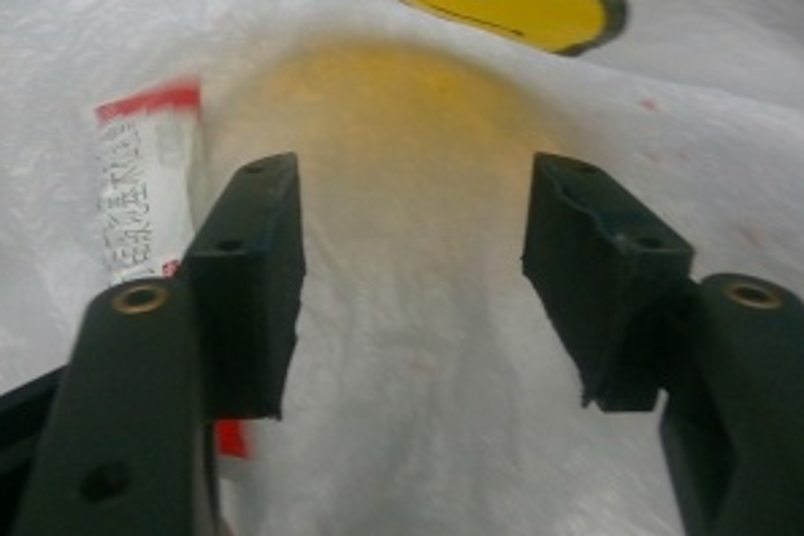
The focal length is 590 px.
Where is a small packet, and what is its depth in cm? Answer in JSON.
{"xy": [144, 193], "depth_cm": 14.7}
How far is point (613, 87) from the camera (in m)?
0.201
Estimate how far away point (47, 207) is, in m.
0.143
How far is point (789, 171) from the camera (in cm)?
18.8
